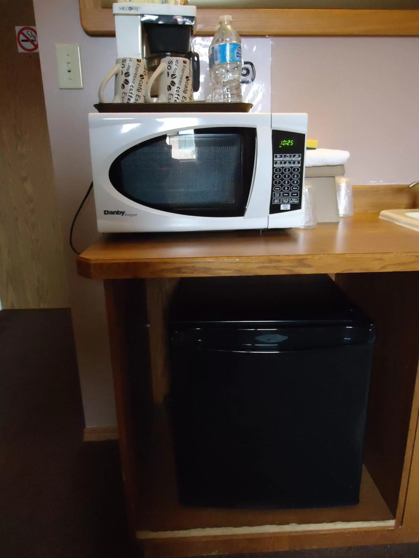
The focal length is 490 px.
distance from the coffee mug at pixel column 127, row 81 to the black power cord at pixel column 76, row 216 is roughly 43cm
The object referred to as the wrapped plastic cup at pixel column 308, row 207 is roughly 11cm long.
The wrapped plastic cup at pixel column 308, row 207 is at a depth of 111cm.
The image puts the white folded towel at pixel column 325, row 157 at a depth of 119cm.
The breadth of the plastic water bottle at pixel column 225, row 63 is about 8cm.
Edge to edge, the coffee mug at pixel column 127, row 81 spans 11cm.
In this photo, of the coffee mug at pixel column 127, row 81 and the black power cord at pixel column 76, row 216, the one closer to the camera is the coffee mug.
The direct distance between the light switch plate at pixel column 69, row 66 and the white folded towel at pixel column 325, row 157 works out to 68cm.
